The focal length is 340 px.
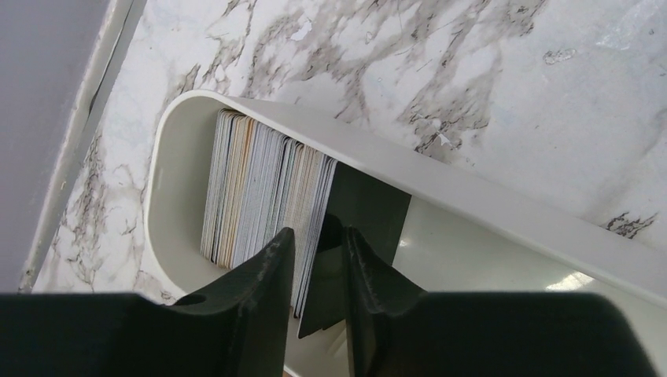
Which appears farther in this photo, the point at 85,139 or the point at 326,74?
the point at 85,139

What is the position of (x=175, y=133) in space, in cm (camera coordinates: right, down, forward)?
(-7.6, -2.8, 16.0)

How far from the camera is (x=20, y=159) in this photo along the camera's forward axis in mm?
330

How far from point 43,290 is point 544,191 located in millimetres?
535

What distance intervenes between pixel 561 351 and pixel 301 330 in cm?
13.3

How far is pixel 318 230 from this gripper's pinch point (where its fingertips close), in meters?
0.01

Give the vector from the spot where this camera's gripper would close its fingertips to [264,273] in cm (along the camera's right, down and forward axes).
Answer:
(-1.2, 0.3, -5.7)

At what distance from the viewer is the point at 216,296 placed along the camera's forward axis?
0.07 meters

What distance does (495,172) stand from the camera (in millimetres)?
172

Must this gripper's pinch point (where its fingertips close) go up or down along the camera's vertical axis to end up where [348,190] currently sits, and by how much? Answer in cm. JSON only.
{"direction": "up", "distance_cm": 2.0}

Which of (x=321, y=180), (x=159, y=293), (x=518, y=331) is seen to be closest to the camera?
(x=518, y=331)

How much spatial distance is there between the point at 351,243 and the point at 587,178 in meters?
0.12

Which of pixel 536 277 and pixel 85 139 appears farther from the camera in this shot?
pixel 85 139

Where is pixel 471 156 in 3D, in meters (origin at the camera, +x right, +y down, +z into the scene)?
(0.070, -0.019, 0.176)

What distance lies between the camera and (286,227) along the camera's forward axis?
0.14 metres

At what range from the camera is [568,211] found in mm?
161

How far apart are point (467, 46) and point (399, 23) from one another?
0.04m

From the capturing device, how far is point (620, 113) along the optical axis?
0.15m

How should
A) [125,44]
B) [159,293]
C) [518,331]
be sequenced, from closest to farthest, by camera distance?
[518,331] < [125,44] < [159,293]

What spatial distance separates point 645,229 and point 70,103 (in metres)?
0.44

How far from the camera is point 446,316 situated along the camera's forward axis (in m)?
0.03

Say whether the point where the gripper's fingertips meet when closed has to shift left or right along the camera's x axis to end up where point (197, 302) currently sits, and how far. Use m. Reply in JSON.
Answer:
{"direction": "left", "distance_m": 0.022}

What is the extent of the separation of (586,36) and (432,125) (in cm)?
7.5

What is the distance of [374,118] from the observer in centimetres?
19.5

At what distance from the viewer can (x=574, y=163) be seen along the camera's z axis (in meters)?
0.16

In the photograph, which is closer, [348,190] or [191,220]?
[348,190]

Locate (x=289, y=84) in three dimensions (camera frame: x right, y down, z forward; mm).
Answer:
(-30, -69, 216)
